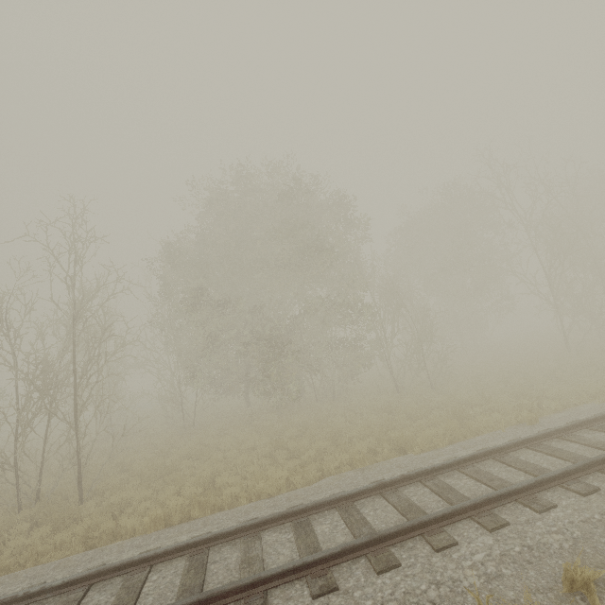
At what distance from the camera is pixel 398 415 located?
1342cm

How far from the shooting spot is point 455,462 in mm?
6992

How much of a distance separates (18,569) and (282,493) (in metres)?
6.45

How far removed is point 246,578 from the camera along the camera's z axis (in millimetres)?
4527

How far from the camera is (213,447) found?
46.4 ft

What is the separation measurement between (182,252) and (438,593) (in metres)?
21.3

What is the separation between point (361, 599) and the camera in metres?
4.10

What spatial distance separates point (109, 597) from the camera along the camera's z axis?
4.97m

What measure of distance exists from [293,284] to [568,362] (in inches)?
639

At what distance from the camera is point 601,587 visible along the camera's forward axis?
3.81m

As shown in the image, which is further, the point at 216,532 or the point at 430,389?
the point at 430,389

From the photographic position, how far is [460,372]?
20.1m

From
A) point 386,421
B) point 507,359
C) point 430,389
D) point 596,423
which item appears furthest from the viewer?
point 507,359

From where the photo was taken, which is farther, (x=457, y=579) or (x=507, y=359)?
(x=507, y=359)

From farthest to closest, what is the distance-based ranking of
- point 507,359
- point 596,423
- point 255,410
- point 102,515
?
point 507,359, point 255,410, point 102,515, point 596,423

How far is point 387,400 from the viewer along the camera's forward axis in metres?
16.3

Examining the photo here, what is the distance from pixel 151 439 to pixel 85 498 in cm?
589

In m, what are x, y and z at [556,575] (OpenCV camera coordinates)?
(3.42, 3.67, 4.07)

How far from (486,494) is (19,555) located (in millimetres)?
11421

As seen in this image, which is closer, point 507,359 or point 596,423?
point 596,423

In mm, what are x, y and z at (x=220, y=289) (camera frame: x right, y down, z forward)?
(-5744, -896, 21250)

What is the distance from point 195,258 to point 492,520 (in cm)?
1999

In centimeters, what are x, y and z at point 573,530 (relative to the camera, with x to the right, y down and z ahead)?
(420, 354, 469)
